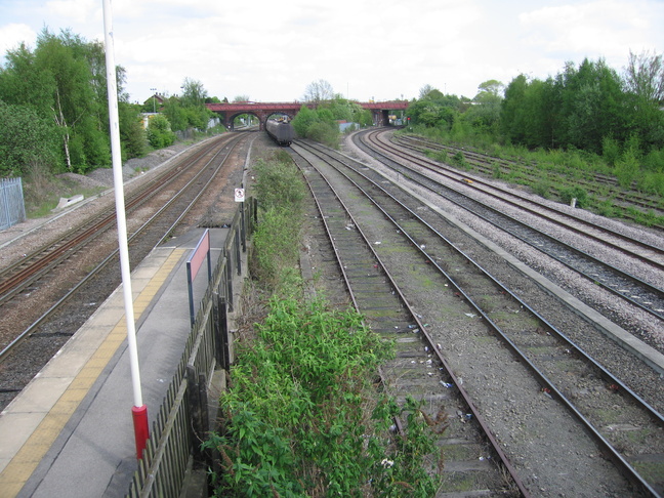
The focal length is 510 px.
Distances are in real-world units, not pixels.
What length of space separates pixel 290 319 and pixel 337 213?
14.0 meters

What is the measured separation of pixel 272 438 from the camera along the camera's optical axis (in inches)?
158

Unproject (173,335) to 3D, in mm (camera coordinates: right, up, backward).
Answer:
(-2522, -1379, -8047)

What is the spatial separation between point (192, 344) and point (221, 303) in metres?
1.12

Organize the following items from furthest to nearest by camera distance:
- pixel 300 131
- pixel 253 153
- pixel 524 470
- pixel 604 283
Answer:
pixel 300 131, pixel 253 153, pixel 604 283, pixel 524 470

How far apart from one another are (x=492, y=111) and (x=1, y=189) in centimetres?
6103

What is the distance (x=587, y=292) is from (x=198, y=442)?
9743 millimetres

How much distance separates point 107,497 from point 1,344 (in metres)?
5.38

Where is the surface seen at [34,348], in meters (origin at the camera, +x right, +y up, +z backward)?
(-5.04, -1.69, -8.55)

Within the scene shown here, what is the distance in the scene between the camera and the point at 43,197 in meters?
22.1

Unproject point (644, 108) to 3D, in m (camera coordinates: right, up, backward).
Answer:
(23.82, 10.75, -38.56)

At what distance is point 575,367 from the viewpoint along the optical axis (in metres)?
8.38

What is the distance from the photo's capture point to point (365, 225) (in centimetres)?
1786

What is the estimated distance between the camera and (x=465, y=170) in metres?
33.4

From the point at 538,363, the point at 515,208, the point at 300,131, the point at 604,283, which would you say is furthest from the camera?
the point at 300,131

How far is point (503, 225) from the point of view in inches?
712

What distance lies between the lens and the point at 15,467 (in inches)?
202

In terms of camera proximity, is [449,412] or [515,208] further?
[515,208]

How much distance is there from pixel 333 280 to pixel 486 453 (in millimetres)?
6621

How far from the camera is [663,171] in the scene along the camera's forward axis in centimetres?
2905

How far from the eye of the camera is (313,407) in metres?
5.31

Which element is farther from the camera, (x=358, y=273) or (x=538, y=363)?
(x=358, y=273)

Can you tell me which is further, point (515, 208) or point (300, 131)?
point (300, 131)
